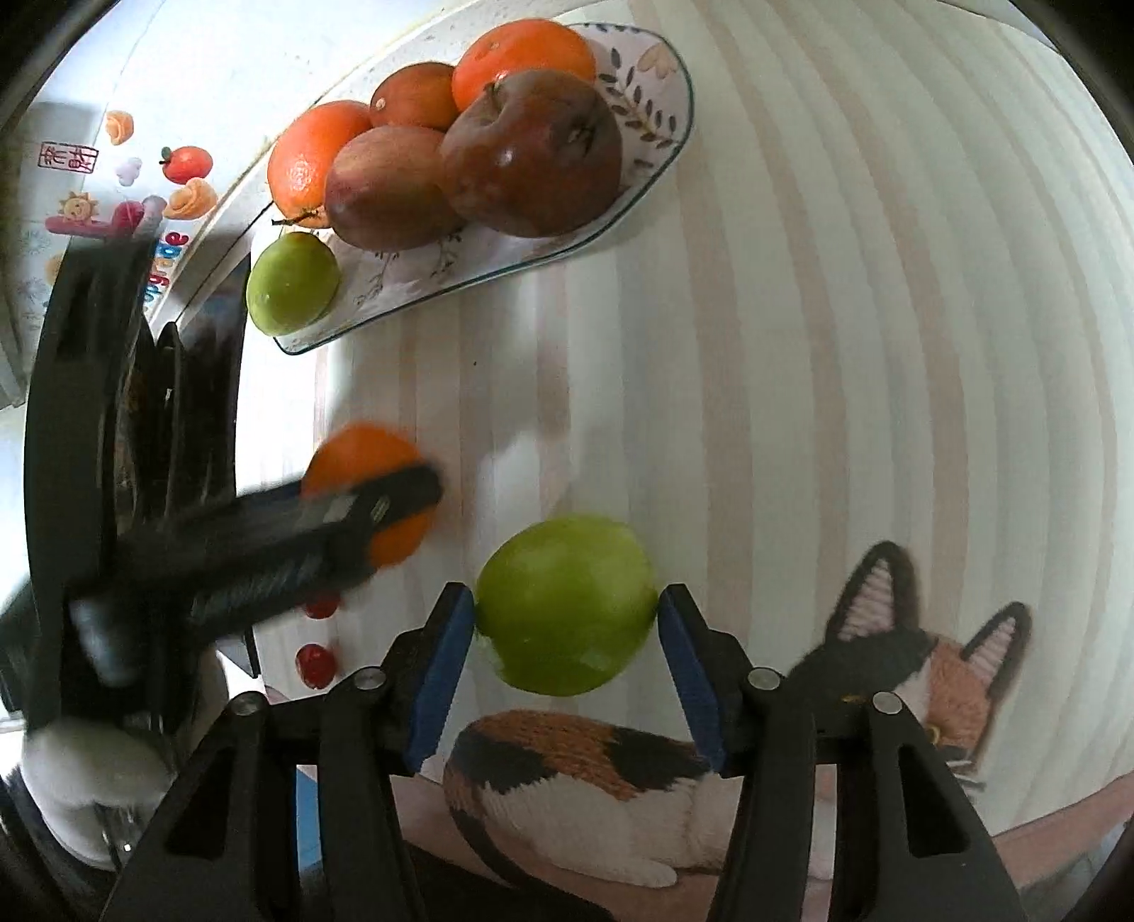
If a robot misplaced the green fruit located at (568,596) onto the orange located at (360,452)'s location, which direction in the image fixes it, right or left? Return JSON.
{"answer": "right"}
If pixel rows were numbered from the bottom of the photo upward, which of the orange located at (360,452) or the green fruit located at (568,596) would sit on a higher-numbered row? Return JSON.
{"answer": "the orange"}
Would pulling the orange located at (360,452) toward the green fruit located at (568,596) mean dragging it to the right in the image? Return JSON.
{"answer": "yes"}
